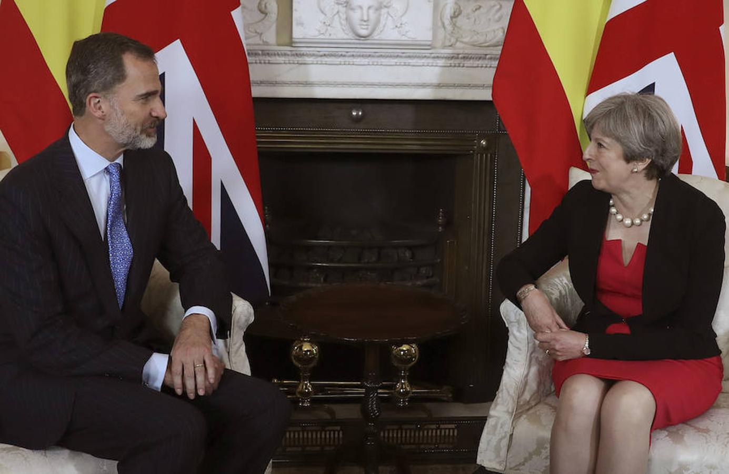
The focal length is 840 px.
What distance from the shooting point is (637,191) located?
6.84 ft

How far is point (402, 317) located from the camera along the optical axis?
2.31 meters

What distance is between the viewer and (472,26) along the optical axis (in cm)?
289

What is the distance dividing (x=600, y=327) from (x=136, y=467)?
115 cm

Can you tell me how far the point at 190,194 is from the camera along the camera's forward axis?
2.62 metres

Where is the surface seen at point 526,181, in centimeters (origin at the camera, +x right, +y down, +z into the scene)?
(58, -20, 304)

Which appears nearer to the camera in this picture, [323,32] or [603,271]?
[603,271]

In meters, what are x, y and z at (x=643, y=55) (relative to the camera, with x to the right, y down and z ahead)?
(0.87, -0.57, 2.64)

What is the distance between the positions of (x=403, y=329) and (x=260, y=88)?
1.10 m

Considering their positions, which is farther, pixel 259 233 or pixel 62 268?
pixel 259 233

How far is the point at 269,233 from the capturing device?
10.4ft

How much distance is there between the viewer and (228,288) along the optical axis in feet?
6.68

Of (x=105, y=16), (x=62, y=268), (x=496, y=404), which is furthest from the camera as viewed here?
(x=105, y=16)

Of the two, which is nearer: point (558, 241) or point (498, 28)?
point (558, 241)

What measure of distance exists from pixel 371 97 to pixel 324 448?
1199 millimetres

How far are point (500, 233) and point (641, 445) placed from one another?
1.32 metres

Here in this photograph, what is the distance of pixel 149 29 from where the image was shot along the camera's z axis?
2525mm

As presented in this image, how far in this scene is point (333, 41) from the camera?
2832 mm

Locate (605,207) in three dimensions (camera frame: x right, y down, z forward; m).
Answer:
(0.61, -0.07, 2.14)

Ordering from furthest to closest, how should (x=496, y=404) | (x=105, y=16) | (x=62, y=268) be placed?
(x=105, y=16), (x=496, y=404), (x=62, y=268)

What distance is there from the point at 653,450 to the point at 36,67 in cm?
202

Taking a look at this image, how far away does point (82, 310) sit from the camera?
1.82 metres

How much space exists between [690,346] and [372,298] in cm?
90
